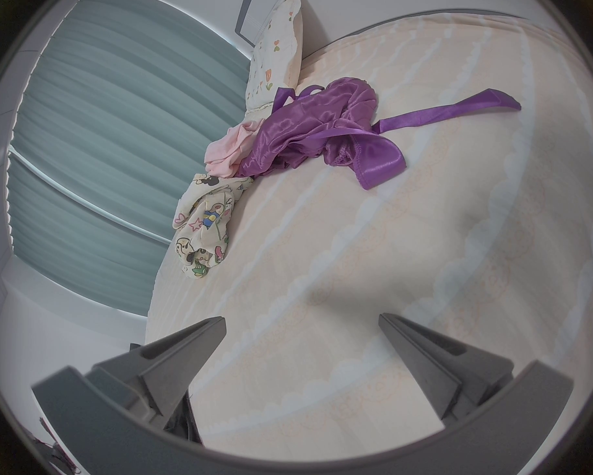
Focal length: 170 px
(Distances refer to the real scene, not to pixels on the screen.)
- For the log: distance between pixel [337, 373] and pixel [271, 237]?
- 0.154 m
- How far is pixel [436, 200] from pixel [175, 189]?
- 1.725 m
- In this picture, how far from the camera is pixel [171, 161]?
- 1.140 m
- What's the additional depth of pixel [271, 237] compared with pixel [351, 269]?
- 0.084 m
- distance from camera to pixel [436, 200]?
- 0.090 m
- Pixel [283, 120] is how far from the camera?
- 0.182 m
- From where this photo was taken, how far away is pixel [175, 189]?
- 1.286 m
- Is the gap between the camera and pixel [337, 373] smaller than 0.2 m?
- yes
